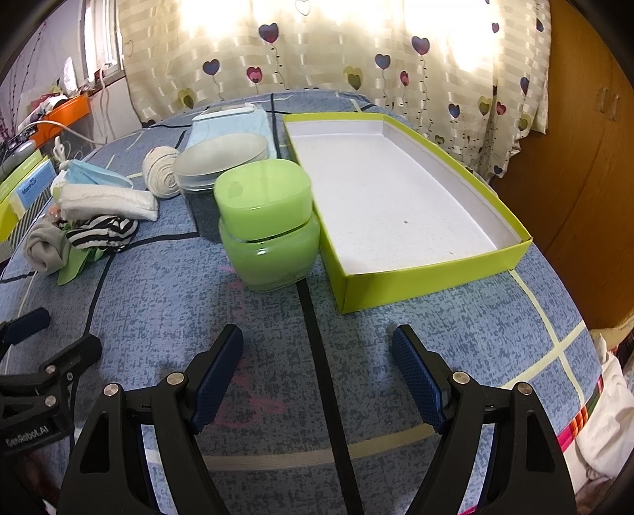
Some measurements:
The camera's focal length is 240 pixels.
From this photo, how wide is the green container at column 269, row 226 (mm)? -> About 49 mm across.
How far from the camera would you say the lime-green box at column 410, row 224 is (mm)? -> Close to 177 mm.
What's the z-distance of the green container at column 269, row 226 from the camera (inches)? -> I'd estimate 4.2 in.
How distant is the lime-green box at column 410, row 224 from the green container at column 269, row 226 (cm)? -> 11.8 cm
